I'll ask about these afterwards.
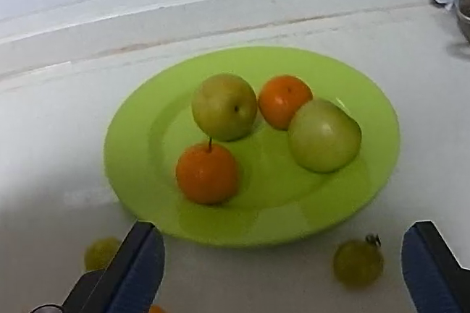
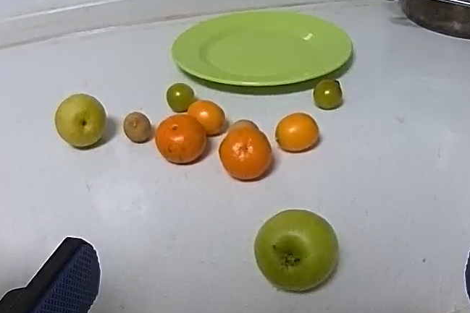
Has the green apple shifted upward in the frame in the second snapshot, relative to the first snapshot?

no

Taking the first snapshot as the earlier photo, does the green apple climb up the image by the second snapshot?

no

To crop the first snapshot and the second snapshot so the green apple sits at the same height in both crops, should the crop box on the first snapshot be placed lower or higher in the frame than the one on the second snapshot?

higher

